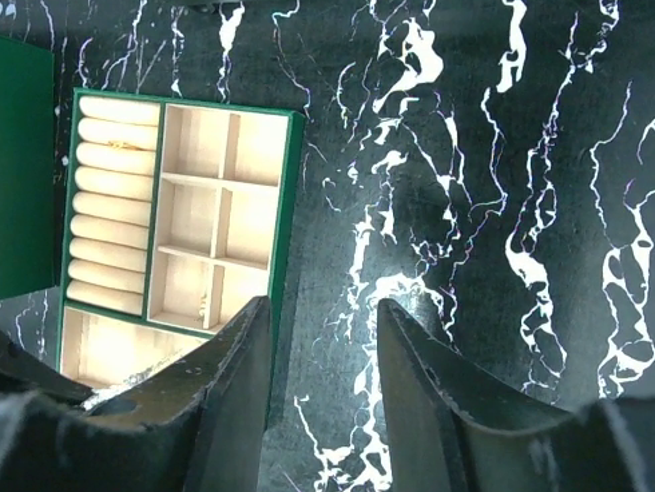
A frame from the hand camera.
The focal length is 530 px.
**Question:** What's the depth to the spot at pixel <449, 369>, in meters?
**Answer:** around 0.092 meters

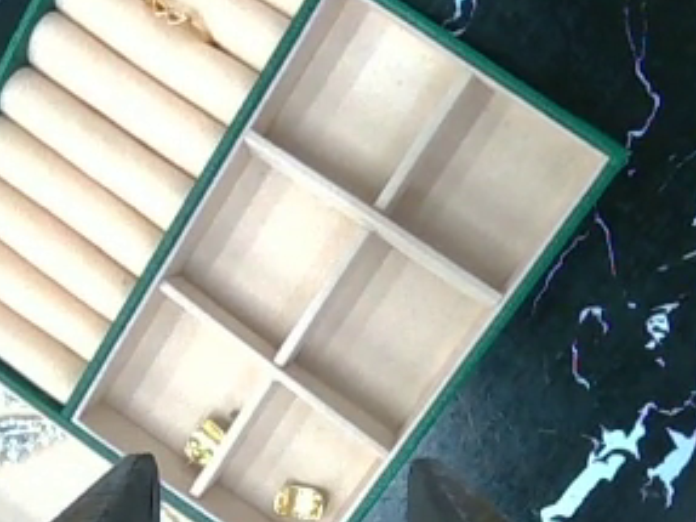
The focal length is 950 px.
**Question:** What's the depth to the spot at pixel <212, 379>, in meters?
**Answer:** around 0.280 meters

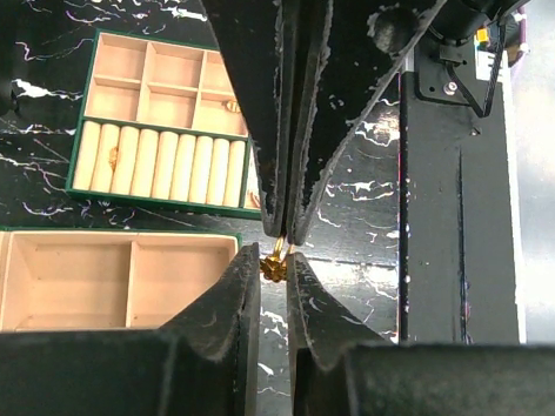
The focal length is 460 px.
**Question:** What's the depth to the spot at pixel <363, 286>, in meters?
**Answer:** around 0.436 meters

